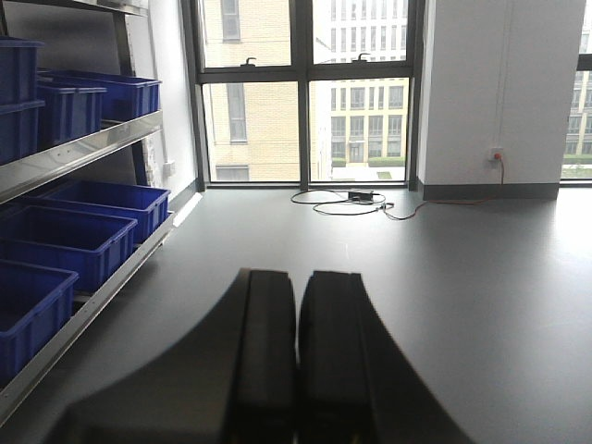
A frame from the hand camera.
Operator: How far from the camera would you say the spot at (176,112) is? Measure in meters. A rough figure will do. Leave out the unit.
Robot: 2.9
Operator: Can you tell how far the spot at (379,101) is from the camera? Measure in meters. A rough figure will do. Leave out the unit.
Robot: 3.1
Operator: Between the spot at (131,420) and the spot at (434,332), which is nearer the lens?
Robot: spot at (131,420)
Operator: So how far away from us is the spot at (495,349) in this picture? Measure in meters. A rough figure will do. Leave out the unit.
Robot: 1.5
